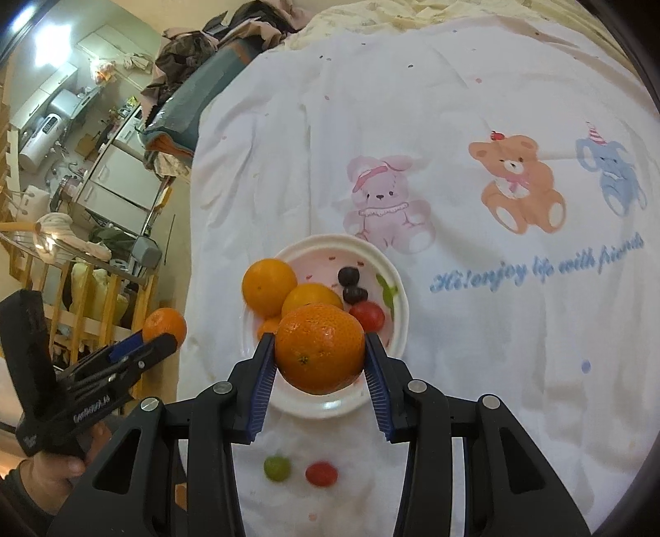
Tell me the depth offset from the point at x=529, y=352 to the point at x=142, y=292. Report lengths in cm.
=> 110.6 cm
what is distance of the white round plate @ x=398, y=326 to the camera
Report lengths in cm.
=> 22.1 cm
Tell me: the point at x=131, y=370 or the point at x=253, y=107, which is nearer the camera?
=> the point at x=131, y=370
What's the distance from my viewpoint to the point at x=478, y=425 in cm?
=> 5.9 cm
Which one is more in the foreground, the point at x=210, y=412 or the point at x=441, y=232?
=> the point at x=210, y=412
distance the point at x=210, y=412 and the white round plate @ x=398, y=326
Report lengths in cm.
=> 18.9 cm
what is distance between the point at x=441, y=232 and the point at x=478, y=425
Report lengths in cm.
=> 21.1 cm
